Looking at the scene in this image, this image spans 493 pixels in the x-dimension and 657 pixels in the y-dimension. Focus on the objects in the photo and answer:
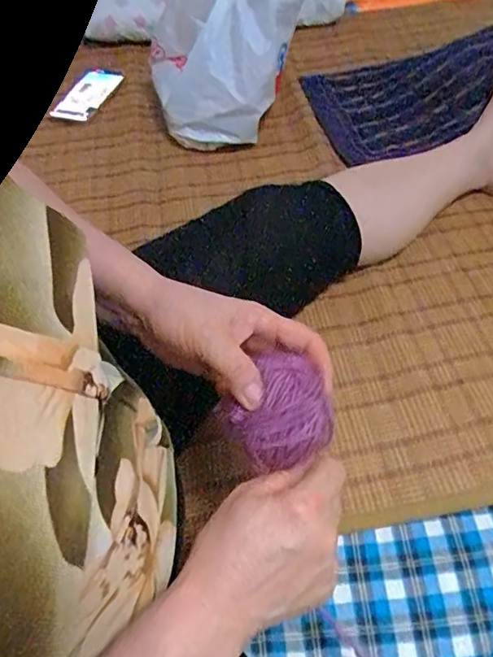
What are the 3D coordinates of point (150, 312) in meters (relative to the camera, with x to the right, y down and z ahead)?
(-0.065, -0.011, 0.350)

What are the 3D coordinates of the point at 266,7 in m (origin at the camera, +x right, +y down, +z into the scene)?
(0.028, -0.443, 0.718)

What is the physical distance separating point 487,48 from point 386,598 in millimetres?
780

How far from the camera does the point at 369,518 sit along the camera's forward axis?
18.20 inches

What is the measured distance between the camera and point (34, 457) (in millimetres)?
232

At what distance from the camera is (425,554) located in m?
0.44

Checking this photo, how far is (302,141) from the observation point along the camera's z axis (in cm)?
81.4

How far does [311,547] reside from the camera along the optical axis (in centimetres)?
30.2

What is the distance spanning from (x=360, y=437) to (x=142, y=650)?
11.50 inches

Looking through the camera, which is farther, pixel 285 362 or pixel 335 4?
pixel 335 4

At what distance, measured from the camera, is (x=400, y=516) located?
0.46 meters

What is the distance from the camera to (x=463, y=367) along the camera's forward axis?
0.54m

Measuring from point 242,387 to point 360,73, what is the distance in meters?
0.80

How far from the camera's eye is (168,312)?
0.34m

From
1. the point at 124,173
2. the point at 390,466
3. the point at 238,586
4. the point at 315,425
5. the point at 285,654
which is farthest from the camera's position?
the point at 124,173

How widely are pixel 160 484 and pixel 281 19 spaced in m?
0.64

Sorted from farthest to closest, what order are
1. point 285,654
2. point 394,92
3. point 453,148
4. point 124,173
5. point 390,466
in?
1. point 394,92
2. point 124,173
3. point 453,148
4. point 390,466
5. point 285,654

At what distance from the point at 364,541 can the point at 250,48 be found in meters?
0.66

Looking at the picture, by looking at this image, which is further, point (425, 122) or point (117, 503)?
point (425, 122)

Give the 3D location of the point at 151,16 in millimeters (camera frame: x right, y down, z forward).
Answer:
(-177, -582, 971)

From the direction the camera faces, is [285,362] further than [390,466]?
No

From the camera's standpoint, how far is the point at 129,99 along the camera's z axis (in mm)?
915

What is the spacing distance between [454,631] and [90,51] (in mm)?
1050
